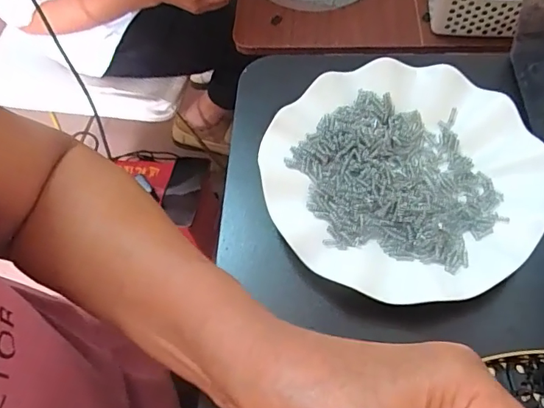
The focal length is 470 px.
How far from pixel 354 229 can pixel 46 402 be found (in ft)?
0.597

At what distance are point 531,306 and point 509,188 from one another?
0.078m

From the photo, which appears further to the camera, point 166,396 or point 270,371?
point 166,396

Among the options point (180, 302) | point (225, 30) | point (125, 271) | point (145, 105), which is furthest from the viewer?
point (145, 105)

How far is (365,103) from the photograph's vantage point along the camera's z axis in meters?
0.330

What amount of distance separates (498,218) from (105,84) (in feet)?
2.726

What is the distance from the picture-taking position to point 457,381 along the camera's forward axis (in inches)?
6.40

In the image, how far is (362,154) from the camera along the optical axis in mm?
314

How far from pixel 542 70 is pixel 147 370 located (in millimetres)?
385

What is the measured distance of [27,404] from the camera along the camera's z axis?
0.713 feet

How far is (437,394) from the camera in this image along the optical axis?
161 millimetres

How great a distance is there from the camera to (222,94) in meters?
1.070

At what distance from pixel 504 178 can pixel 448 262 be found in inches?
3.06

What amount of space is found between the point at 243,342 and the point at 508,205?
199mm

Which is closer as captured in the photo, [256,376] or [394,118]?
[256,376]

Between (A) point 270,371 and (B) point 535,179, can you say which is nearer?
(A) point 270,371

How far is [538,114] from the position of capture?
32.8cm

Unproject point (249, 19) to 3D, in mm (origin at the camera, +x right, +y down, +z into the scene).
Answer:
(-36, -320, 816)

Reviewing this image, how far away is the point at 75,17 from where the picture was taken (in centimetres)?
76.6

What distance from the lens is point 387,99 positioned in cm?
34.1

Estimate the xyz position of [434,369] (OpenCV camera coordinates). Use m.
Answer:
(0.060, 0.060, 0.167)

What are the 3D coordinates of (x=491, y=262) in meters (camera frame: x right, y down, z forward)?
(0.131, 0.035, 0.267)

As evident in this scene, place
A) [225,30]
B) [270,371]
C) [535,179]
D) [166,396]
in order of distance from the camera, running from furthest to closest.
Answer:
1. [225,30]
2. [166,396]
3. [535,179]
4. [270,371]
